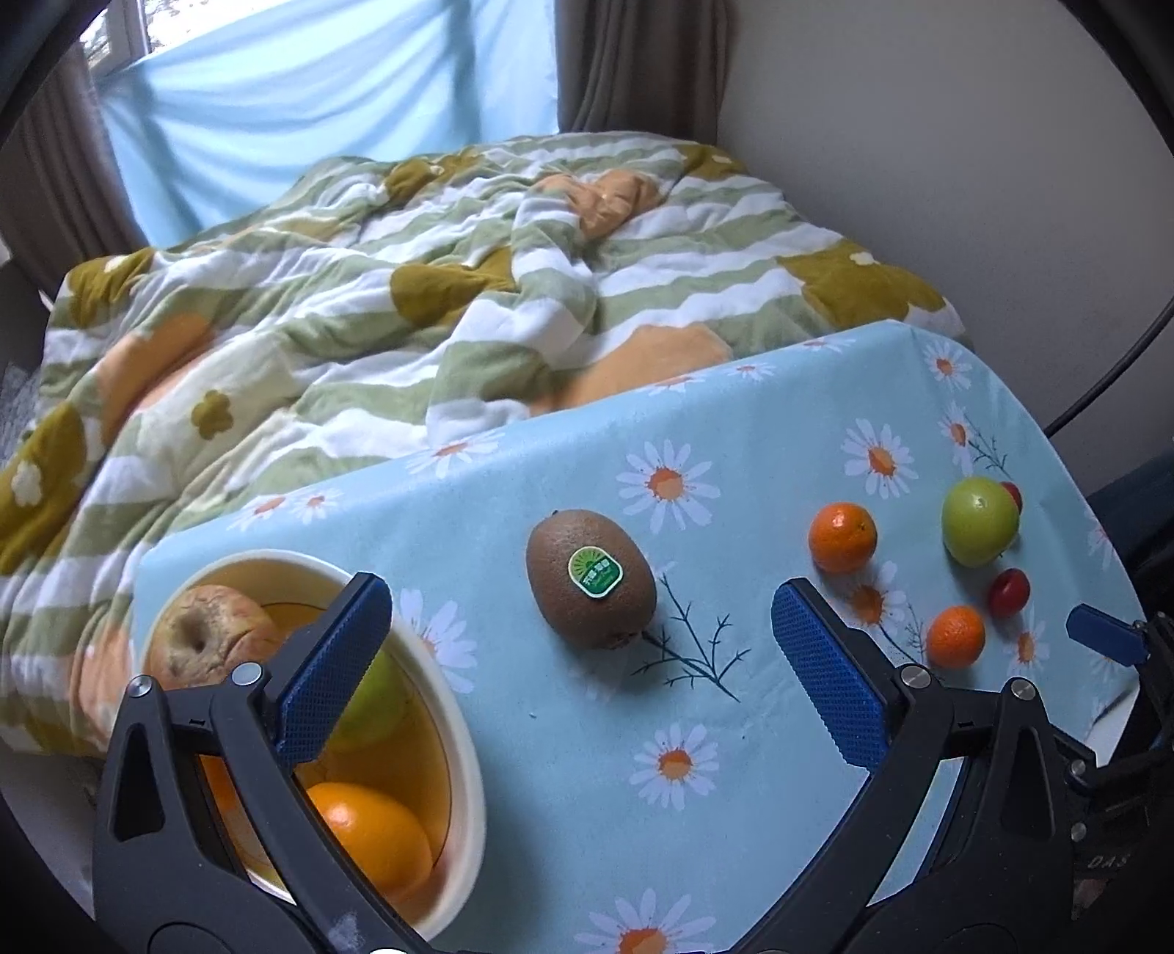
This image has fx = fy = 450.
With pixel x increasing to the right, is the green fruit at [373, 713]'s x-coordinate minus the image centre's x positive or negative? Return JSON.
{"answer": "negative"}
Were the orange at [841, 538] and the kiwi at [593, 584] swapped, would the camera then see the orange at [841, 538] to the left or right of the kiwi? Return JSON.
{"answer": "left"}
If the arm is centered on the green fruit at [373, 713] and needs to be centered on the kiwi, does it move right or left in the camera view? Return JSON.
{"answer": "right"}
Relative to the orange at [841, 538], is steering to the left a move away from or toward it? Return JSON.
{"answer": "away from"}
